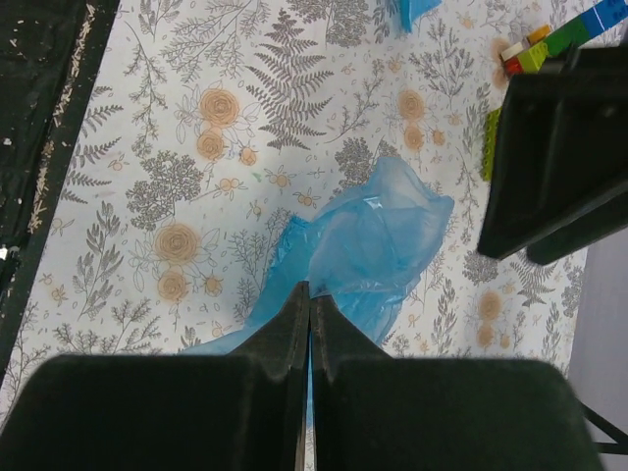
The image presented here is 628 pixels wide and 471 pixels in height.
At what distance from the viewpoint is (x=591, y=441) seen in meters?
0.03

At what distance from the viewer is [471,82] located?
0.52 m

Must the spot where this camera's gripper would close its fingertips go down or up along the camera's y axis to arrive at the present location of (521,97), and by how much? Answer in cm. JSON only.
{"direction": "up", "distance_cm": 8.1}

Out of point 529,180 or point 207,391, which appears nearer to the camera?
point 207,391

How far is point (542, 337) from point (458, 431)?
2.086ft

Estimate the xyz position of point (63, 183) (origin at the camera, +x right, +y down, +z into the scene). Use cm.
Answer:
(-22.9, -5.1, 34.8)

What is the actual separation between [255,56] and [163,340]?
309mm

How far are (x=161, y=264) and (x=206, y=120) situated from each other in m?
0.15

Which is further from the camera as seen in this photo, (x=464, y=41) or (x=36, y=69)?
(x=464, y=41)

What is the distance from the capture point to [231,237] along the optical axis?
0.40m

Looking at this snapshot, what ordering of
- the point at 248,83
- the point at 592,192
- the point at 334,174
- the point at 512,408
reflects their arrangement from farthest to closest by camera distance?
the point at 334,174 > the point at 248,83 > the point at 592,192 > the point at 512,408

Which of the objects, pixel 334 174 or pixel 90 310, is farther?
pixel 334 174

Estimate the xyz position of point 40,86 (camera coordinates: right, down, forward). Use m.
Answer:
(-0.248, -0.139, 0.345)

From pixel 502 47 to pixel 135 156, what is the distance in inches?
20.14

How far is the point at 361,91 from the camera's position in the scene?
0.46 m

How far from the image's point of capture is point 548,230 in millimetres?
174

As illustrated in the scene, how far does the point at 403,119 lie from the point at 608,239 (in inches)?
15.38

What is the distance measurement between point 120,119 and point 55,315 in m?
0.19

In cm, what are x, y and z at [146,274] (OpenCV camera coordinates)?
(-16.2, 3.3, 37.0)

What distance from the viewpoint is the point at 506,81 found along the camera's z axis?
54.4 cm

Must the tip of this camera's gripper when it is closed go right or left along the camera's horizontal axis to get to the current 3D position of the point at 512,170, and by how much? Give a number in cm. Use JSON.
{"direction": "right", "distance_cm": 9.4}

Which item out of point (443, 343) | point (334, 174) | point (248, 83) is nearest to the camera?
point (248, 83)

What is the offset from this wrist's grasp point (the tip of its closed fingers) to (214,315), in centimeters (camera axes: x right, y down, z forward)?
(-10.0, 5.8, 24.3)

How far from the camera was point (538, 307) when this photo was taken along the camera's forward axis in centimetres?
56.0

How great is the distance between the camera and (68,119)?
13.86 inches

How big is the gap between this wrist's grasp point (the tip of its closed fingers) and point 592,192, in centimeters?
12.4

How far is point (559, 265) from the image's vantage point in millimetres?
578
